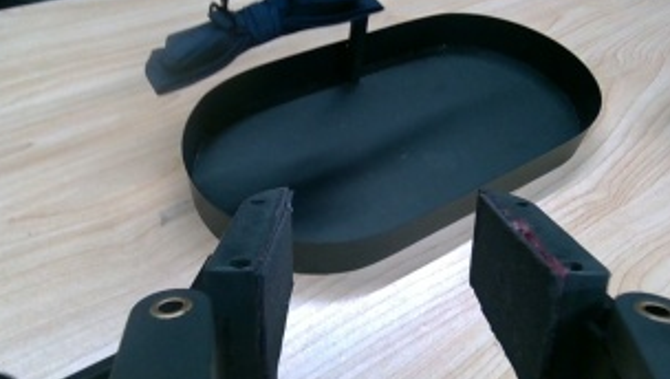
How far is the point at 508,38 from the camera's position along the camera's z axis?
39.1cm

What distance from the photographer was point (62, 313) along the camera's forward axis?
0.228 metres

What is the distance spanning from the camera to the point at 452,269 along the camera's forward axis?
0.261m

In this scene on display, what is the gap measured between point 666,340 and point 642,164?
1.057 ft

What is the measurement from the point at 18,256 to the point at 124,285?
0.060m

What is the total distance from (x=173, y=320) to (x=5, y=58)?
384mm

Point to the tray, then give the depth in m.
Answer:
(530, 172), 0.295 m

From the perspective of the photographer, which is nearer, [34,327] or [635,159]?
[34,327]

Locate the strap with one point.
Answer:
(256, 25)

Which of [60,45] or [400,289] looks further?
[60,45]

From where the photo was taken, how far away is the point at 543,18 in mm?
460

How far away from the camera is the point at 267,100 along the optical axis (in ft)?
1.103

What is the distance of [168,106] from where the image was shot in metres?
0.334

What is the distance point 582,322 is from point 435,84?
317 millimetres

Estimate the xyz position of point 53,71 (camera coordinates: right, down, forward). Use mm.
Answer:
(-205, -86, 350)

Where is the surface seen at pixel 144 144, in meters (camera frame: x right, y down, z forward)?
(-0.122, -0.029, 0.308)

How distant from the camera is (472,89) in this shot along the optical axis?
0.370m

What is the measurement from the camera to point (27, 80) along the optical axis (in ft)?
1.121

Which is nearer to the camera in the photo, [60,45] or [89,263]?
[89,263]
